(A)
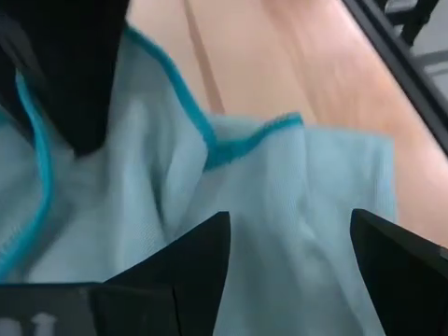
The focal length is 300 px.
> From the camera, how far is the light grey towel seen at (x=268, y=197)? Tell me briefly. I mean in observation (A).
Approximately 13.0 centimeters.
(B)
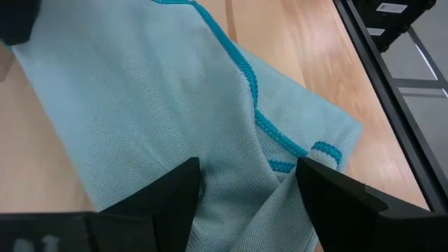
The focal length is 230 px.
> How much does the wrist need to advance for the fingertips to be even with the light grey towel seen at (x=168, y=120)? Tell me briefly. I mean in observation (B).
It's 1.7 centimeters.
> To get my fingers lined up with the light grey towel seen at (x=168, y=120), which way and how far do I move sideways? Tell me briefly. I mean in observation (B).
About 4.0 centimeters to the left, I think.
